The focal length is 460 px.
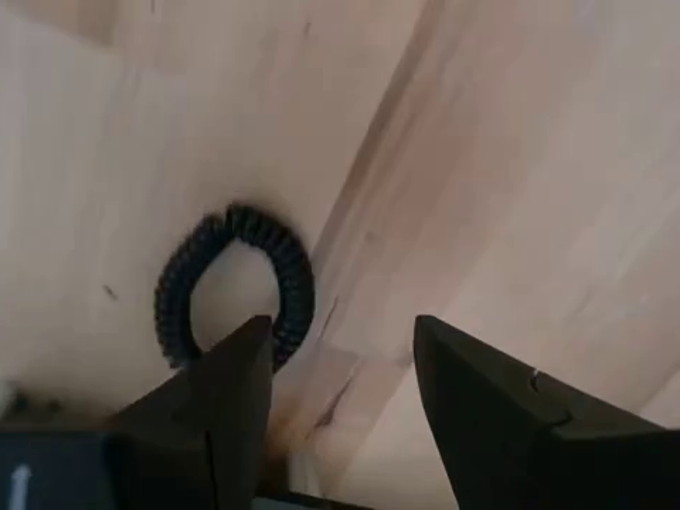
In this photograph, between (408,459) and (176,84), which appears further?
(408,459)

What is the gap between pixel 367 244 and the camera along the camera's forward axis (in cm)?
14.0

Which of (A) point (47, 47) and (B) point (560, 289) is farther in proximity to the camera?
(B) point (560, 289)

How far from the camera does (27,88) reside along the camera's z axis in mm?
107

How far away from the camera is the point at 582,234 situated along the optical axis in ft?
0.49

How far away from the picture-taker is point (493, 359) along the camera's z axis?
0.269ft

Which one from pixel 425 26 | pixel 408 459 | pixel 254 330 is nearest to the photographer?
pixel 254 330

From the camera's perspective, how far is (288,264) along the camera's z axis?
0.426ft

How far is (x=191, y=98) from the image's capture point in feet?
0.38

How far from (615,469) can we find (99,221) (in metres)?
0.13

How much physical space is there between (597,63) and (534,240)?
5.1cm

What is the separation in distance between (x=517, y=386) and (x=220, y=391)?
45mm

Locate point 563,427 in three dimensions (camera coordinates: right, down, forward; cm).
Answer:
(2.8, 2.2, 6.1)

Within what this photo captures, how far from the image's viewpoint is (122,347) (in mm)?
143

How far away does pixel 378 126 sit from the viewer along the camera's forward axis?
12.5 cm

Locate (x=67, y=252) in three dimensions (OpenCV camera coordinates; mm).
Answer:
(-79, -1, 127)

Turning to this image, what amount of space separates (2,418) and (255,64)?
0.14 metres

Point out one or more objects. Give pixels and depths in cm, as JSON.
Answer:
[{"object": "black coiled spring keychain", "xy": [233, 284], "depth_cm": 13.9}]
